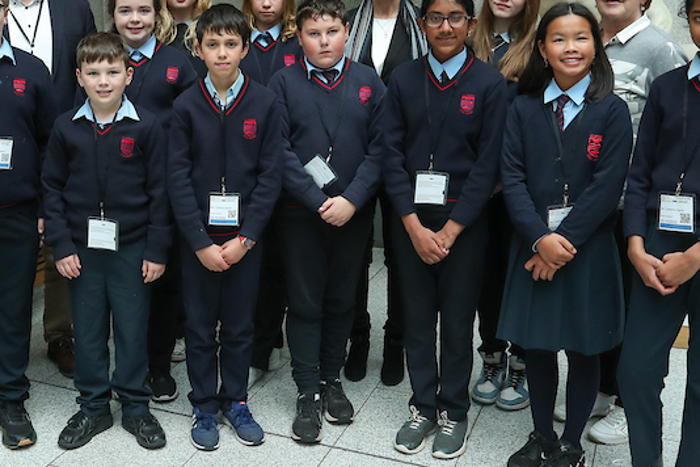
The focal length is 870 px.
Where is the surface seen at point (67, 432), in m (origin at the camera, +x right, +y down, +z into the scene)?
(-1.05, 0.73, 3.21)

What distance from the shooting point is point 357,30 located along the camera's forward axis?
3757 mm

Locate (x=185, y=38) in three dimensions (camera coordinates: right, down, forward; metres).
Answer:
(-0.69, -0.82, 3.54)

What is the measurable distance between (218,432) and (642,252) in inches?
63.8

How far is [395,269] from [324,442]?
2.29 feet

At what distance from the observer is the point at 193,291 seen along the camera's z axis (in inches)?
126

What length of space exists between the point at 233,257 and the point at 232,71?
66 centimetres

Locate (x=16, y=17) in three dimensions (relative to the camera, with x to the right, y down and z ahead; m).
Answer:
(-1.37, -0.88, 3.35)

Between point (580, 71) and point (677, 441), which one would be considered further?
point (677, 441)

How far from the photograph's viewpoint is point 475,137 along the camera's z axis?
313 centimetres

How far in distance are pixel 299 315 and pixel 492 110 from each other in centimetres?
104

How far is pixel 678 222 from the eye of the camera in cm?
274

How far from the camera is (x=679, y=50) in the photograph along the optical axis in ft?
10.7

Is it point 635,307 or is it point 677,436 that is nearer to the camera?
point 635,307

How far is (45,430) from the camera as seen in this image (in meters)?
3.32

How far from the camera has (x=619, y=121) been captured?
2.87 m

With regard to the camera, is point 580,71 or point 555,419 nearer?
point 580,71

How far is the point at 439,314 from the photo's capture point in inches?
136

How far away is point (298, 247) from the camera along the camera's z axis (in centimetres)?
329

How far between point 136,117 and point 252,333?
3.03 feet

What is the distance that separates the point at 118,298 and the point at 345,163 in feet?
3.17
